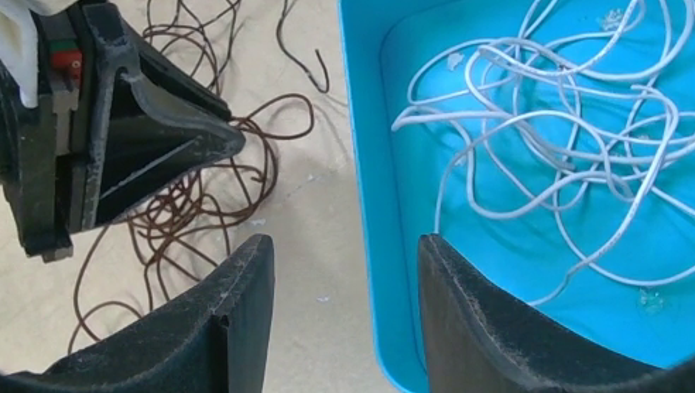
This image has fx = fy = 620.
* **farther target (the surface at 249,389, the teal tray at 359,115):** the teal tray at 359,115
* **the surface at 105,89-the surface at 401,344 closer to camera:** the surface at 105,89
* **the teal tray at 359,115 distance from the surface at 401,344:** 9.4 centimetres
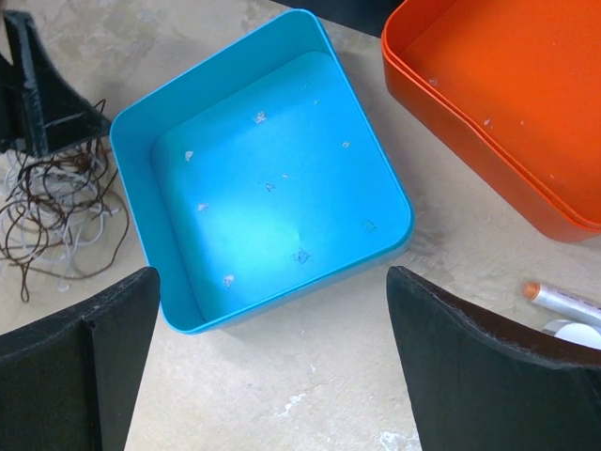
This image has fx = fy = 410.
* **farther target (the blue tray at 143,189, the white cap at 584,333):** the blue tray
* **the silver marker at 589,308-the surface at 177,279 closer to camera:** the silver marker at 589,308
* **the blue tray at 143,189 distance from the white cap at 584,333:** 32.2 centimetres
